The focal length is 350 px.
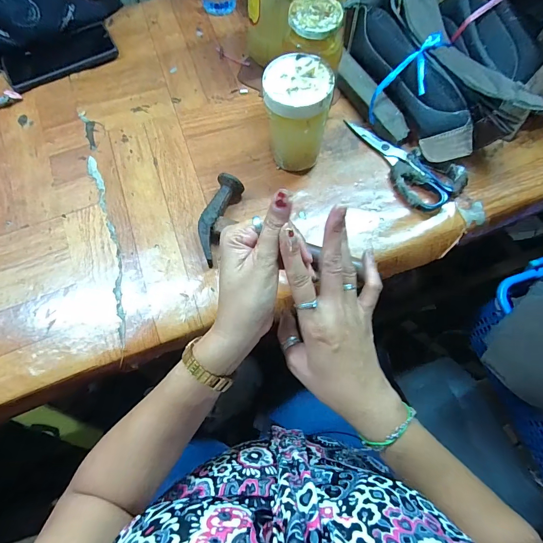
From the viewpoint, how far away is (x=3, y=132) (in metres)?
0.496

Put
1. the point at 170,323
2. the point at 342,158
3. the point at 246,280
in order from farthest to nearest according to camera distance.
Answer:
1. the point at 342,158
2. the point at 170,323
3. the point at 246,280

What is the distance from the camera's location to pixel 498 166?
480mm

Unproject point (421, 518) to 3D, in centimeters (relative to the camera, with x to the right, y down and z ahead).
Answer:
(10.4, 17.2, 24.0)

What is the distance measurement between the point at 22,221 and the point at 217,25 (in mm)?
445

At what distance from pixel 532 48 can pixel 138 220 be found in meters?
0.571

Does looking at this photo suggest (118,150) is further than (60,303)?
Yes

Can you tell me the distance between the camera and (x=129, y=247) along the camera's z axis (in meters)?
0.424

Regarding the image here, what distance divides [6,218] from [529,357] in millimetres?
734

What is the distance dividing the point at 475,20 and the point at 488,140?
0.185 m

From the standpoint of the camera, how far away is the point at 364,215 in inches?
17.61

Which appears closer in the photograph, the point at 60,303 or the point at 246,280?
the point at 246,280

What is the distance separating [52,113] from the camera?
1.664ft

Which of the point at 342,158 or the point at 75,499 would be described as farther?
the point at 342,158

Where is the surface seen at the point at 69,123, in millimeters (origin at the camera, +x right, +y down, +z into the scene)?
(-294, -216, 503)

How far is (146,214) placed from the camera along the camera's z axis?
17.38 inches

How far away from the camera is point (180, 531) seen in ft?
0.762

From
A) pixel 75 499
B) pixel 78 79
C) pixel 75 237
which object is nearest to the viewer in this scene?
pixel 75 499

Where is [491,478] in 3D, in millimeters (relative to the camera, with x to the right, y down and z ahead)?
(379, 357, 595)

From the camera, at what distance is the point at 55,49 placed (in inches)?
21.82

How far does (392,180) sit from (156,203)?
31.5 centimetres

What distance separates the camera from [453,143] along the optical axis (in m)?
0.442

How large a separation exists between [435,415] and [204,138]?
24.99 inches
